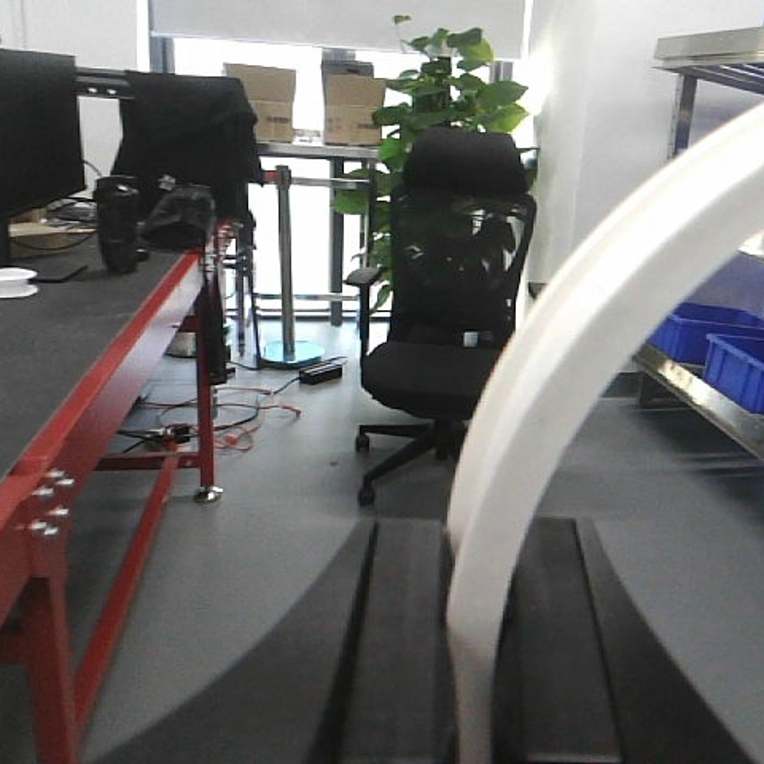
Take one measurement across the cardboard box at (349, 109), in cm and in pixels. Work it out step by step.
Actual size ≈ 19.7 cm
Opposite edges: (326, 109), (375, 111)
Size in pixels = √((375 - 326)² + (111 - 109)²) = 49 px
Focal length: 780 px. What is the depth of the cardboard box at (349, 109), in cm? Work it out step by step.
Depth = focal length × actual size / size in pixels = 780 × 19.7 / 49 = 313.6 cm
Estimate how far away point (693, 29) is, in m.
2.759
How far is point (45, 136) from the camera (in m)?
1.712
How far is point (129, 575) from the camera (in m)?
1.712
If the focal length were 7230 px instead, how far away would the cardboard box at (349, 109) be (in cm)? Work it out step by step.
Depth = focal length × actual size / size in pixels = 7230 × 19.7 / 49 = 2906.8 cm
